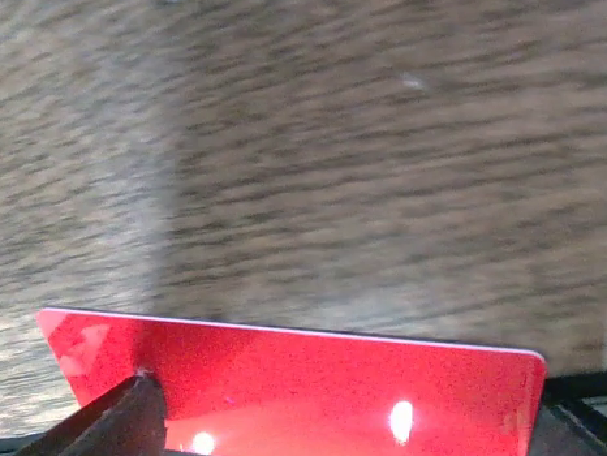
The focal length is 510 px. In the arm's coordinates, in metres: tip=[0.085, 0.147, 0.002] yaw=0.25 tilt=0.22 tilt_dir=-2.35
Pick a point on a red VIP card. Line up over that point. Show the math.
Red VIP card: at (364, 431)
Going straight down, the gripper lands at: (336, 406)
Gap right in the image ~ 0.006 m
Gap up in the image ~ -0.001 m
Image right, in the arm's axes = (cos(yaw), sin(yaw)) = (cos(0.25), sin(0.25)) = (0.969, 0.247)
Image up, in the arm's axes = (-sin(yaw), cos(yaw)) = (-0.247, 0.969)
Move = gap right * image right + gap up * image up = 0.006 * (0.969, 0.247) + (-0.001) * (-0.247, 0.969) = (0.006, 0.001) m
New position = tip + move = (0.085, 0.147) + (0.006, 0.001) = (0.091, 0.148) m
Length of the move = sqrt(0.006**2 + 0.001**2) = 0.006 m
Lined up before moving (within 0.02 m)? 0.006 < 0.02, so yes
